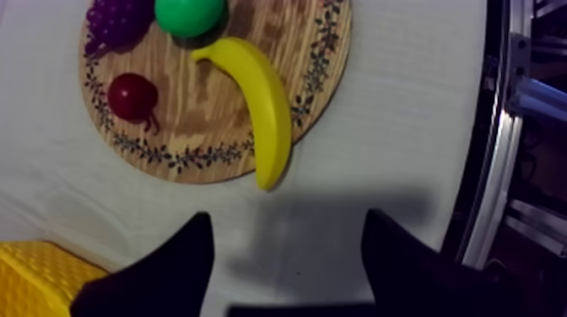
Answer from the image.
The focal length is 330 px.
(1) What's the distance from my viewpoint to the spot at x=474, y=235? Answer in cm. Digits only.
Solution: 28.9
(2) Where along the depth axis is the spot at x=344, y=83, counting from the camera? Answer in cm. Digits only.
Solution: 30.5
(3) How far from the camera would you say the spot at x=44, y=84 is? Answer in cm. Digits only.
Solution: 37.8
(4) Of the spot at x=508, y=115 and the spot at x=190, y=212, which has the smaller depth?
Solution: spot at x=508, y=115
(5) what depth is the spot at x=137, y=155 at
Answer in cm. Digits only.
Solution: 34.2
(6) How far is it from the spot at x=272, y=246 over to the spot at x=137, y=155? Answer in cm. Digits only.
Solution: 17.9
(7) From the spot at x=344, y=83, how far is the spot at x=474, y=235? Answer in cm. Digits only.
Solution: 20.7
(8) Between the spot at x=190, y=212 and the spot at x=508, y=115, how far is it? Answer in cm. Digits only.
Solution: 35.7
